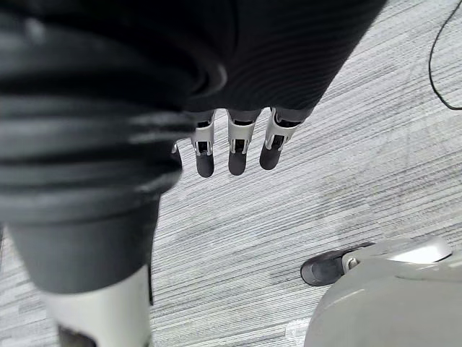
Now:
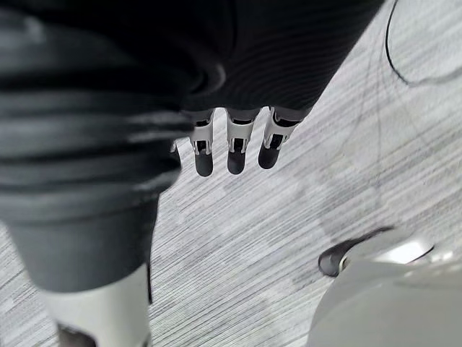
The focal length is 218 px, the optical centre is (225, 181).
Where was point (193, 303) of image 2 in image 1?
[176, 274]
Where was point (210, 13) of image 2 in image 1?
on the gripper
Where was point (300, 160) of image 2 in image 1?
[306, 164]
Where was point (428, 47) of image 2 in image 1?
out of view
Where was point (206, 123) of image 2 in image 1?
on the gripper
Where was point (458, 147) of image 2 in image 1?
out of view
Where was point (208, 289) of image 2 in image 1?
[193, 264]
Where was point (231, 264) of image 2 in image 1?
[218, 246]
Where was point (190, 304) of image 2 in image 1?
[174, 274]
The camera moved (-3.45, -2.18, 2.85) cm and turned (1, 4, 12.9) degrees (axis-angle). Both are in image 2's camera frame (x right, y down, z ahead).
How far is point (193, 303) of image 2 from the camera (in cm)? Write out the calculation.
Match in image 1: (176, 274)
Lens distortion: small
Corrected for the turn = (176, 274) rotated by (-1, -4, -12.9) degrees = (183, 290)
Disparity in y = 290 - 303 = -13 px
Pixels from centre = 290 - 181 = 109 px
Depth = (focal length × move down - pixels from centre × move ahead) / disparity = (218 × (-2.18) - 109 × 2.85) / (-13) = (-475.24 - 310.65) / (-13) = -785.89 / (-13) = 60.5 cm
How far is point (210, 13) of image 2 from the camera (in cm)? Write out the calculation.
Match in image 1: it moves with the camera, so can't triangulate
Estimated depth ≈ 4.5 cm
